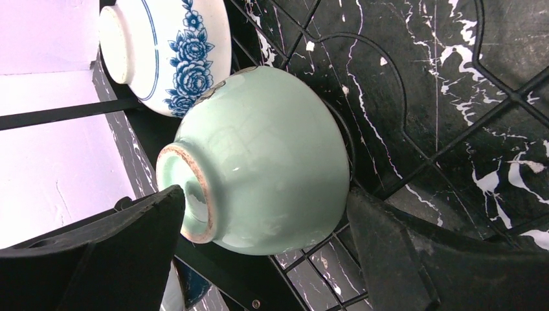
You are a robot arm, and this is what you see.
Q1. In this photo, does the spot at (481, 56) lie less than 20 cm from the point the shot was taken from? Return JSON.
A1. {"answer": true}

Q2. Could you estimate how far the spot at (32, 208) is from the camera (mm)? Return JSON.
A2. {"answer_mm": 466}

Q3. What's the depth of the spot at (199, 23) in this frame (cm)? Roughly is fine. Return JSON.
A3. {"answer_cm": 17}

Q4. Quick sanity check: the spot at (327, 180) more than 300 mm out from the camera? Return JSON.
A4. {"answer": false}

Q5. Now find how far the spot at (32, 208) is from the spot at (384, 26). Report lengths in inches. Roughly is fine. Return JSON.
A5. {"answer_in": 23}

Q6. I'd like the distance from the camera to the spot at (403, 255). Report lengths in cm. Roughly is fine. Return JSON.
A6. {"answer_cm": 9}

